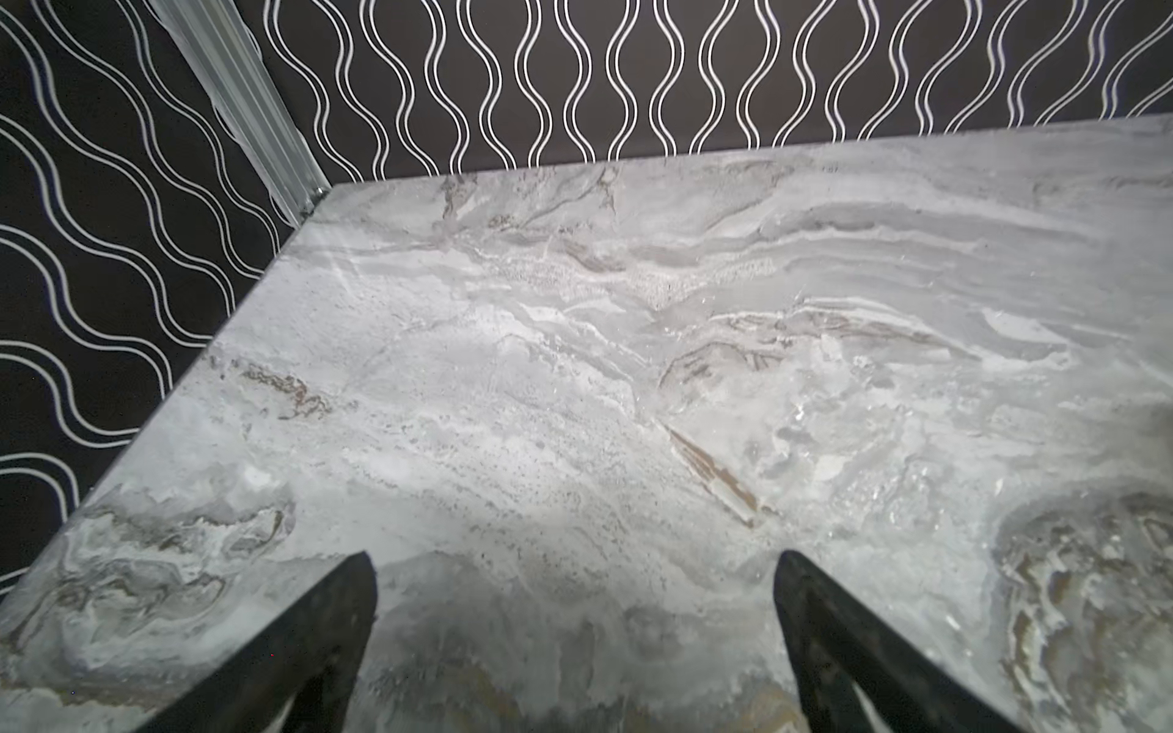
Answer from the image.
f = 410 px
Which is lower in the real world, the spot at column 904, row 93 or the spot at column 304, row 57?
It's the spot at column 904, row 93.
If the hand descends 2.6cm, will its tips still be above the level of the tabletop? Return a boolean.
true
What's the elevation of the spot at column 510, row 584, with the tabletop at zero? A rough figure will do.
Its height is 0cm.
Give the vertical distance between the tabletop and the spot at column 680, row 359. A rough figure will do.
Its height is 0cm.
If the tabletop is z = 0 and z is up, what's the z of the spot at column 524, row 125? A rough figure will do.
It's 2cm up.
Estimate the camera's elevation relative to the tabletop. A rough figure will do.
It's 16cm up.
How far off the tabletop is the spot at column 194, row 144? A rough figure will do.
Its height is 6cm.
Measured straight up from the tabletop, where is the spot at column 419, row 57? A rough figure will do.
Its height is 8cm.
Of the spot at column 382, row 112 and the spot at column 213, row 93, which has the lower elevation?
The spot at column 382, row 112 is lower.
